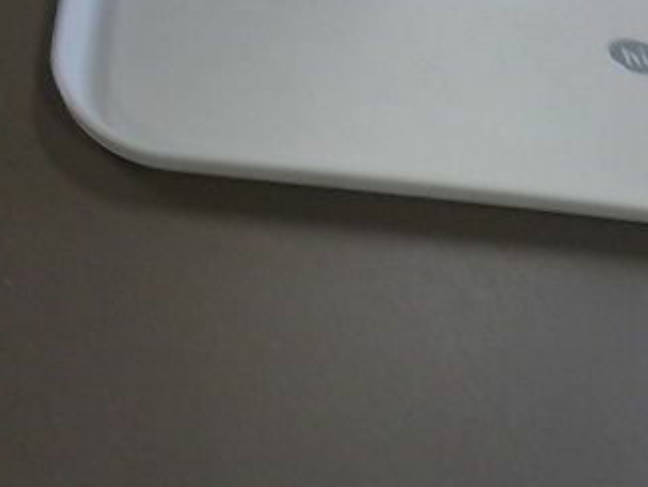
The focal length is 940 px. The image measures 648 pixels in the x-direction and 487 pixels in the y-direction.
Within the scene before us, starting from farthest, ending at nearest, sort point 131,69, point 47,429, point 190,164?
point 131,69
point 190,164
point 47,429

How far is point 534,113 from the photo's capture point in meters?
0.33

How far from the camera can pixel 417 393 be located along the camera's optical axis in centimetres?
26.0

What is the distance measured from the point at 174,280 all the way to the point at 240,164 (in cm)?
4.1

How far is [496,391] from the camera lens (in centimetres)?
26.5

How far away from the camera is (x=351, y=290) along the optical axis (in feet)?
0.90

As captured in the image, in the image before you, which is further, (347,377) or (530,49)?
(530,49)

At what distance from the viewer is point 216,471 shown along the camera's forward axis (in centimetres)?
23.9

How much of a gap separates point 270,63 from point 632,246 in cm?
13.4

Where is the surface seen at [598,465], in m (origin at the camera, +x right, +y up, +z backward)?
(0.078, -0.063, -0.258)

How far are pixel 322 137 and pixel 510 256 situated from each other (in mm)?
71

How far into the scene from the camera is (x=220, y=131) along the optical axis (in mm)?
296

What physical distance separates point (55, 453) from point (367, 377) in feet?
0.27

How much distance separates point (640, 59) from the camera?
0.35 m

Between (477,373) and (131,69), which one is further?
(131,69)

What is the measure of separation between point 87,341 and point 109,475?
0.04 meters

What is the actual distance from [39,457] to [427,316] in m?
0.11

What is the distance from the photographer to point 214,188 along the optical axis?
0.939ft

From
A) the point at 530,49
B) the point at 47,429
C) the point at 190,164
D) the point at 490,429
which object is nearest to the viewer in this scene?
the point at 47,429

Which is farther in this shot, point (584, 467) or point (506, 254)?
point (506, 254)

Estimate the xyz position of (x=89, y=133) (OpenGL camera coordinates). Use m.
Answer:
(-0.068, 0.032, -0.284)

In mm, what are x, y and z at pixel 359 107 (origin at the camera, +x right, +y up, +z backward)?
(12, 45, -312)

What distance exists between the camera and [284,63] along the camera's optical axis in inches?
12.47
